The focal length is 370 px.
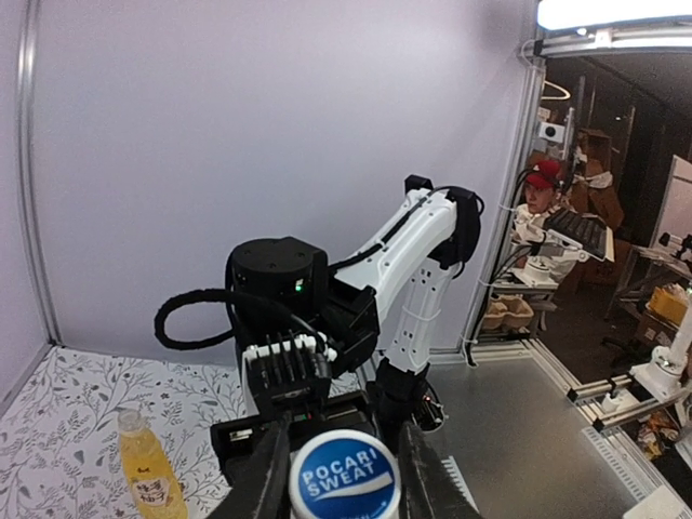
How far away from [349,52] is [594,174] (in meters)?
4.120

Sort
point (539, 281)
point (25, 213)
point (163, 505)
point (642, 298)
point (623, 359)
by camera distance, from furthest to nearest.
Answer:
point (642, 298) > point (623, 359) > point (539, 281) > point (25, 213) > point (163, 505)

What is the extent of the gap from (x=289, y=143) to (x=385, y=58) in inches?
9.44

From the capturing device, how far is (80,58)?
513 millimetres

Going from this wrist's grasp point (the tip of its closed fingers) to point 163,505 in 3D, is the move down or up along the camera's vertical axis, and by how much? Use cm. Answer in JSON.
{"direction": "down", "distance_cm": 25.2}

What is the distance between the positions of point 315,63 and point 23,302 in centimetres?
78.0

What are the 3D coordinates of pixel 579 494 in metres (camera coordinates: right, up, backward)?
(0.428, -0.434, -0.474)

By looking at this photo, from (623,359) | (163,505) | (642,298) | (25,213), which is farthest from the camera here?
(642,298)

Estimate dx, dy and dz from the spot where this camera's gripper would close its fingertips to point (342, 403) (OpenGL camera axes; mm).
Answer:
(0, -39, -119)

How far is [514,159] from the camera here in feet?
2.364

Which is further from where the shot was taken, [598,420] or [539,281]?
[539,281]

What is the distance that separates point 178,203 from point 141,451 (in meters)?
0.467

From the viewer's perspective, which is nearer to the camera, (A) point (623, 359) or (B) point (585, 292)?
(A) point (623, 359)

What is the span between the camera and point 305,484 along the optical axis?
63 millimetres

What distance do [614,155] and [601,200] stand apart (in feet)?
1.896

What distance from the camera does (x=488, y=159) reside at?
71.8cm

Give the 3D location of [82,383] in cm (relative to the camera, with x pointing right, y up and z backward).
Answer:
(-51.8, -25.6, -58.1)

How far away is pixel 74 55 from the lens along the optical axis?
50.7 centimetres

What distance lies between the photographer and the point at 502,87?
662 mm

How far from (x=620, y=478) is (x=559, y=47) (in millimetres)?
833

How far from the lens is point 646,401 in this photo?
67.5cm

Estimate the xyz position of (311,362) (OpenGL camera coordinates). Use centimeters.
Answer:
(-1.3, -4.7, -15.5)

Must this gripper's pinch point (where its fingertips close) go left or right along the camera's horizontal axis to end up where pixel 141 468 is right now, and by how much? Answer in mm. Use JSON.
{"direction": "left", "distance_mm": 221}

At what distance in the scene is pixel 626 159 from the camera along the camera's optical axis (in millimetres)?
3464

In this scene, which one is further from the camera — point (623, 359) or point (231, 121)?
point (623, 359)

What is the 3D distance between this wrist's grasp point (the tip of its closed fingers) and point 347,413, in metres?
0.122

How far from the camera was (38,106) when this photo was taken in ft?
1.724
